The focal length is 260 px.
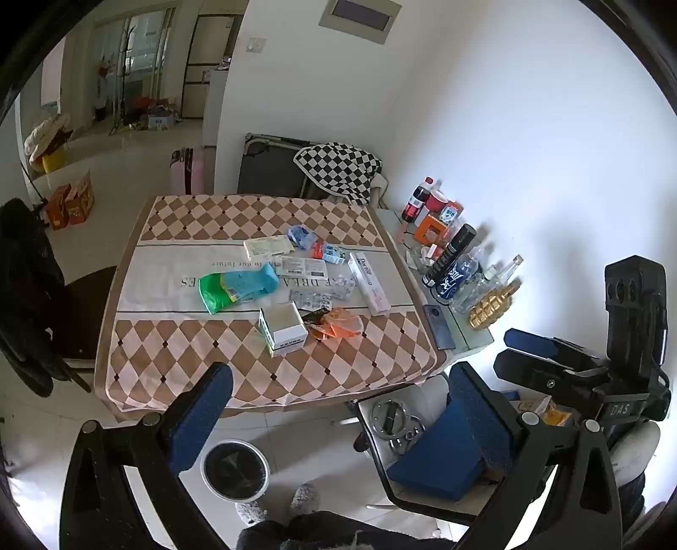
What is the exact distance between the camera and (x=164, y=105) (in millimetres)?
2391

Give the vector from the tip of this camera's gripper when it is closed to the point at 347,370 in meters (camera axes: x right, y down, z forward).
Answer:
(0.016, 0.148, 0.429)

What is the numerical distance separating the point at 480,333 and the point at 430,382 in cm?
29.6

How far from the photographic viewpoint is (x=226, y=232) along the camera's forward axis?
0.70 meters

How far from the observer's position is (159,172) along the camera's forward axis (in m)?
1.84

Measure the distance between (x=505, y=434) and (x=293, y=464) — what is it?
3.850 ft

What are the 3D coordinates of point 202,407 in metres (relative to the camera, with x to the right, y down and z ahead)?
(-0.050, 0.043, 0.077)

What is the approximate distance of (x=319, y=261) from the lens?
74.0 centimetres

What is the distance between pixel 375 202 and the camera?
141.7cm

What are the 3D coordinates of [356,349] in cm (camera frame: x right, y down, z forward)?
(3.8, 14.4, 60.1)

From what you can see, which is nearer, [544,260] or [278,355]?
[278,355]

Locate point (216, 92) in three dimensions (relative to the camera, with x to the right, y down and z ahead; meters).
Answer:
(-1.187, -1.862, 1.737)

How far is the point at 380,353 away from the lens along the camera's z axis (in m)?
0.61

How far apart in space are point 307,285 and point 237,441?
606 millimetres

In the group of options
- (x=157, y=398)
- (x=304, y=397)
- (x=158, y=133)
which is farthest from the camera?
(x=158, y=133)

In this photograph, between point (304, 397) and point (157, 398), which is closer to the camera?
point (157, 398)

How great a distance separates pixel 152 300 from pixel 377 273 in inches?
24.89

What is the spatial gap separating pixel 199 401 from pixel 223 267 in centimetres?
60.7

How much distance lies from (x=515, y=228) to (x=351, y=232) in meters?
0.57

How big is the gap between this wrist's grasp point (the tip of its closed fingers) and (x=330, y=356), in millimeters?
454

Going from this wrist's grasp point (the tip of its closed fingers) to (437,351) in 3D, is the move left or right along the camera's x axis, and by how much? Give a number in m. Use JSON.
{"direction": "right", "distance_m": 0.272}

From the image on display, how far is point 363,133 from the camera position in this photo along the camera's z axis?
1338mm

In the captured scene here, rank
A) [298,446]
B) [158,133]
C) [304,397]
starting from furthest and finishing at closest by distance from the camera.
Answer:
1. [158,133]
2. [298,446]
3. [304,397]

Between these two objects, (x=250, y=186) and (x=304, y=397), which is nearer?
(x=304, y=397)

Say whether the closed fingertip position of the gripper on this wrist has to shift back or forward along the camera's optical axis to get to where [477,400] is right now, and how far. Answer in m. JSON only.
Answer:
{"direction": "back", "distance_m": 0.047}

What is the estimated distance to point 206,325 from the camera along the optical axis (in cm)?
50.8

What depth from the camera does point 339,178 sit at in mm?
1346
